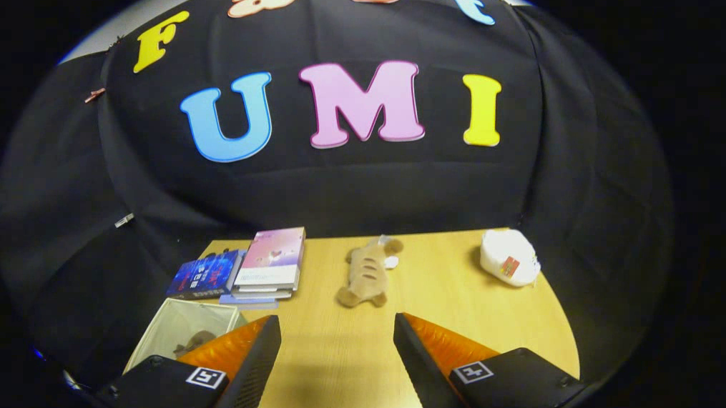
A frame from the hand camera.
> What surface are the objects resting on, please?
A light wooden table.
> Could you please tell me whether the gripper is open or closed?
It is open.
> At what distance from the camera does the black cloth wall at pixel (332, 190) appear? A rough figure will do.
About 30 inches
> Estimate the distance that separates the black cloth wall at pixel (332, 190) and the point at (438, 117). A rough figure will do.
About 17 inches
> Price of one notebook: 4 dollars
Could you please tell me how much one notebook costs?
4 dollars
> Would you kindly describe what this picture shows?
A gripper's two jaws reach over a table holding a tan animal-shaped item, a stack of books or boxes, a pale bin and a white wrapped item, in front of a black cloth with colourful letters.
